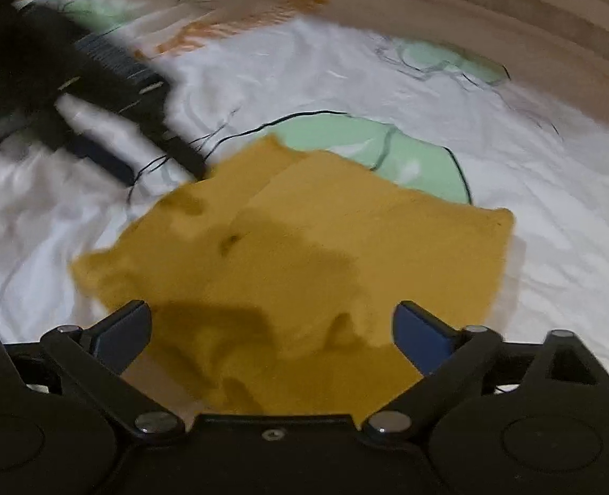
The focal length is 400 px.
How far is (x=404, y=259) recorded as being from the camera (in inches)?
9.84

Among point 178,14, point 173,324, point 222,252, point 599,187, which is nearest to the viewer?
point 173,324

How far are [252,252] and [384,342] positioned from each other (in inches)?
3.86

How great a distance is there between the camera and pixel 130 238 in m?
0.241

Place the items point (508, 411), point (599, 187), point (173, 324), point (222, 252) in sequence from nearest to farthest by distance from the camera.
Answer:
point (508, 411), point (173, 324), point (222, 252), point (599, 187)

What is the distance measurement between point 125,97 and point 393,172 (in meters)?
0.257

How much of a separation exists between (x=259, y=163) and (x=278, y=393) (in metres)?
0.202

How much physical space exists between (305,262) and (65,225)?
16.8cm

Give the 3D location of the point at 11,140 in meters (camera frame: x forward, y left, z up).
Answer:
(0.143, 0.136, 0.048)

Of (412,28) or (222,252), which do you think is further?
(412,28)

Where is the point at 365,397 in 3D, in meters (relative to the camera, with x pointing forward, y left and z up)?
(0.178, -0.030, -0.072)

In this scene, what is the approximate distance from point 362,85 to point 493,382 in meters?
0.471

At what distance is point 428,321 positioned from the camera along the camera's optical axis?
111 millimetres

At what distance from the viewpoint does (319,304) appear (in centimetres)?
22.0

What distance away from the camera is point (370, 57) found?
0.588m

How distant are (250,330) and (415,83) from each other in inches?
18.19

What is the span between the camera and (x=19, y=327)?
177 millimetres

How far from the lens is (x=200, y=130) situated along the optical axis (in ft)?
1.199

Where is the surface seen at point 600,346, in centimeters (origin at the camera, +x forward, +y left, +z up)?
(20.9, -20.3, -7.1)

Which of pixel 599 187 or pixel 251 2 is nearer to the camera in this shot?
pixel 599 187

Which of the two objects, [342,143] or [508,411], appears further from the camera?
[342,143]

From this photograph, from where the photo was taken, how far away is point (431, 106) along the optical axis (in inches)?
18.14

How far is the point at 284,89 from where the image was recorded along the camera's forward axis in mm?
451
